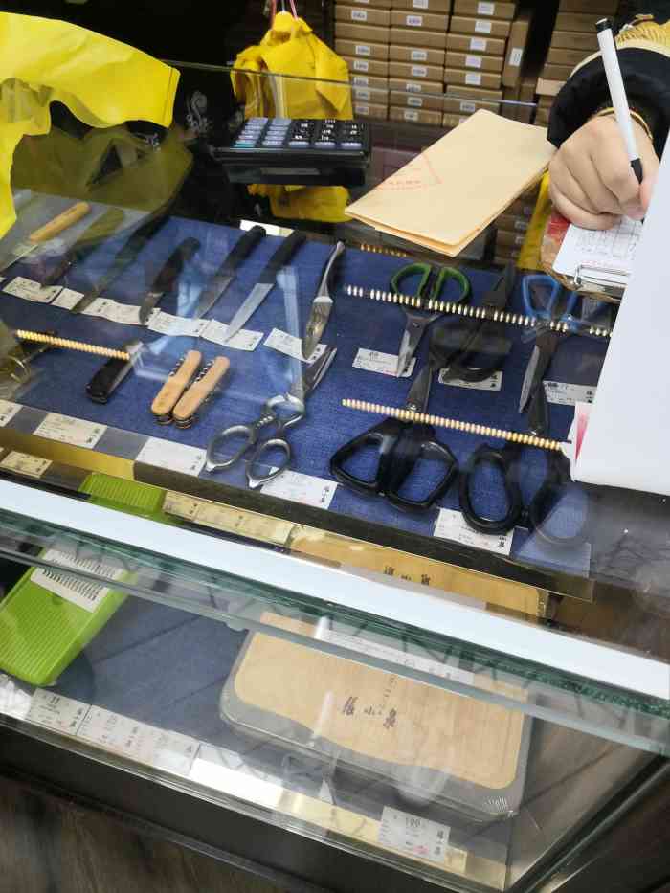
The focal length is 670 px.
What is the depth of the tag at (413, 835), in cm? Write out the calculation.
Opposite edges: (378, 825), (449, 847)
True size: about 8.5 cm
Apparent size = sqrt((449 - 378)^2 + (847 - 825)^2) = 74 px
Depth = focal length * true size / apparent size = 670 * 8.5 / 74 = 77.0 cm
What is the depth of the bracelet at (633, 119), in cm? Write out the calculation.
Opposite edges: (595, 115), (653, 137)
True size: about 4.8 cm
Apparent size = sqrt((653 - 595)^2 + (137 - 115)^2) = 62 px
Depth = focal length * true size / apparent size = 670 * 4.8 / 62 = 51.9 cm
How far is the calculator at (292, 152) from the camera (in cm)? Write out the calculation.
Opposite edges: (215, 149), (369, 154)
True size: about 13.5 cm
Apparent size = sqrt((369 - 215)^2 + (154 - 149)^2) = 154 px
Depth = focal length * true size / apparent size = 670 * 13.5 / 154 = 58.7 cm
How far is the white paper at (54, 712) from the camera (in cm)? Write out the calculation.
Opposite edges: (30, 703), (82, 722)
True size: about 7.3 cm
Apparent size = sqrt((82 - 30)^2 + (722 - 703)^2) = 55 px
Depth = focal length * true size / apparent size = 670 * 7.3 / 55 = 88.9 cm
